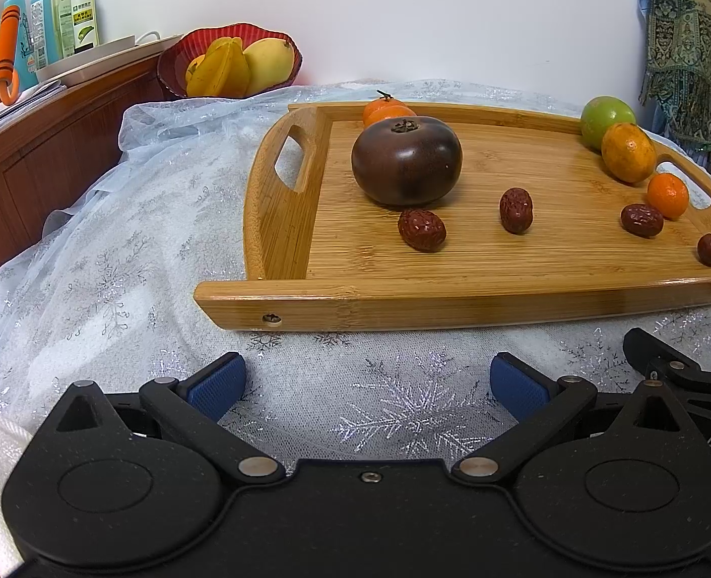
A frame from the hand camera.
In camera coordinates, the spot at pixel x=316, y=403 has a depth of 14.1 cm.
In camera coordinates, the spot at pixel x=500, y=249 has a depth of 18.7 cm.
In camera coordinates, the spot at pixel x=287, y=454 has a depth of 12.6 cm.
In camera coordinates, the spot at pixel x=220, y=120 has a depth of 36.0 cm.
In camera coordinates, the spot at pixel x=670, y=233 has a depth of 19.8 cm.
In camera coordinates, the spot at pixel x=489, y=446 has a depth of 6.7 cm.
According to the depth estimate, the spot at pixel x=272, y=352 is 15.8 cm from the camera.
